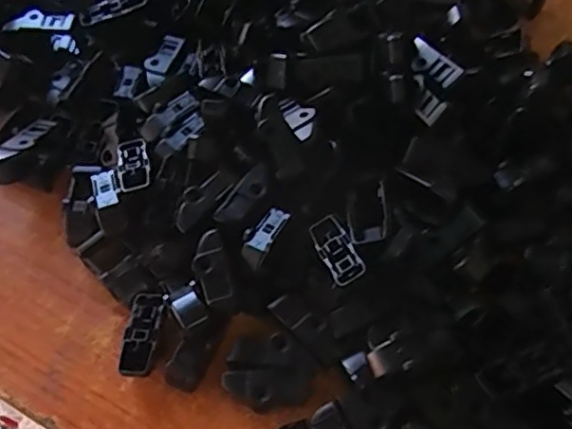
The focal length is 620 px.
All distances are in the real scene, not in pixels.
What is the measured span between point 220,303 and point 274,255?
45 millimetres

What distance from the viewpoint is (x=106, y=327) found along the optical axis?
0.358 m

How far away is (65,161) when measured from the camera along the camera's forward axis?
1.339 ft

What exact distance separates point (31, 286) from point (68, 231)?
1.53 inches

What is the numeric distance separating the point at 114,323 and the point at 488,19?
0.338 metres

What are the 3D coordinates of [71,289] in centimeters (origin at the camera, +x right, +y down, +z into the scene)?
(-12.7, 4.4, 37.0)

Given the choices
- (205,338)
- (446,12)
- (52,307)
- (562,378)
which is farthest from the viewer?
(446,12)

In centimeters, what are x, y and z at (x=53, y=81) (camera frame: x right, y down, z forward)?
(-15.9, -9.1, 42.6)

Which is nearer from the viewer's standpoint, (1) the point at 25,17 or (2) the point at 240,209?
(2) the point at 240,209

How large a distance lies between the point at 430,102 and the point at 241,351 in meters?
0.181

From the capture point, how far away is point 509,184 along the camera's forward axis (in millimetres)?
356

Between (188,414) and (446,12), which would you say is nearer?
(188,414)

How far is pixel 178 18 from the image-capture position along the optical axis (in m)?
0.445

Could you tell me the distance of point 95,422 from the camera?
32.9cm

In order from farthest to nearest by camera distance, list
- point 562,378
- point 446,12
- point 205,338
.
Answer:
point 446,12
point 205,338
point 562,378

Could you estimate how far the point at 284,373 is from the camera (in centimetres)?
32.1

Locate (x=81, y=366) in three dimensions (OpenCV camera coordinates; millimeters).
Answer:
(-114, 85, 348)

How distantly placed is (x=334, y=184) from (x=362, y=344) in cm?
9.5

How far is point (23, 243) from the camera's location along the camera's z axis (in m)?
0.390

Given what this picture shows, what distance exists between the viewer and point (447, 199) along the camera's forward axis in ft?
1.089

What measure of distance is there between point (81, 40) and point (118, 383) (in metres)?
0.249

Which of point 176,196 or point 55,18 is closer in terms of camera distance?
point 176,196

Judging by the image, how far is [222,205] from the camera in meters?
0.355
